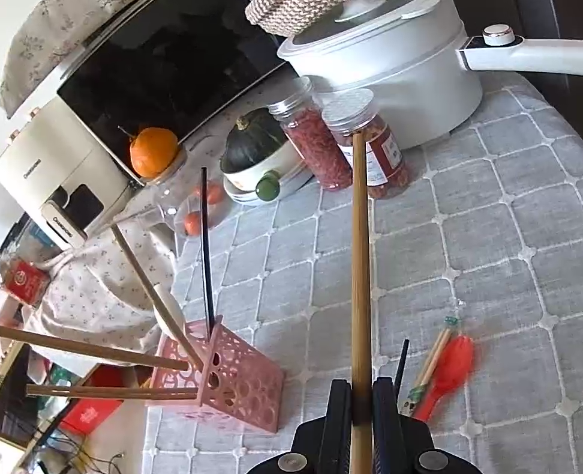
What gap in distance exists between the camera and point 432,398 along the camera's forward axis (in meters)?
0.238

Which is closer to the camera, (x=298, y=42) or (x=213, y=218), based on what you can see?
(x=298, y=42)

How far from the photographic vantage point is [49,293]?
2.337 feet

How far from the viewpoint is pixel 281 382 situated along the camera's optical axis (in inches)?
12.96

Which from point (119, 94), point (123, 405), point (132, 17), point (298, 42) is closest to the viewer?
point (298, 42)

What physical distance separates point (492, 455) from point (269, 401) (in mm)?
196

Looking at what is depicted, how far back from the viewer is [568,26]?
1.118 ft

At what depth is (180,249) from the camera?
2.135 ft

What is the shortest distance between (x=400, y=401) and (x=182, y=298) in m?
0.362

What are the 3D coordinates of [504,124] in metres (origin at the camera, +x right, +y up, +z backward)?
(0.247, 0.147, -0.381)

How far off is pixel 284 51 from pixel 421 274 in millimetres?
310

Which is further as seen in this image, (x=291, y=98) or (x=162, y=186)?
(x=162, y=186)

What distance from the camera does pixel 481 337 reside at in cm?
24.9

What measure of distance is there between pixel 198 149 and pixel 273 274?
0.283 m

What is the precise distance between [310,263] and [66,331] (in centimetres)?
64.0

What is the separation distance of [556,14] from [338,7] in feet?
0.941

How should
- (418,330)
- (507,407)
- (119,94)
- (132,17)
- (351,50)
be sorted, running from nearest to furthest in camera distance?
1. (507,407)
2. (418,330)
3. (351,50)
4. (132,17)
5. (119,94)

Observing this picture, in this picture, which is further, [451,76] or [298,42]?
[298,42]

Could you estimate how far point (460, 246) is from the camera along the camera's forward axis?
1.029ft

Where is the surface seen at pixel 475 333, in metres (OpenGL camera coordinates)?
(0.142, -0.073, -0.254)

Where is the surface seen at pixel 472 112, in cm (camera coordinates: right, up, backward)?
(21.6, 16.4, -40.7)

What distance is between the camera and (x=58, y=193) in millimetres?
626

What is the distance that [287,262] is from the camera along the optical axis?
0.436 m
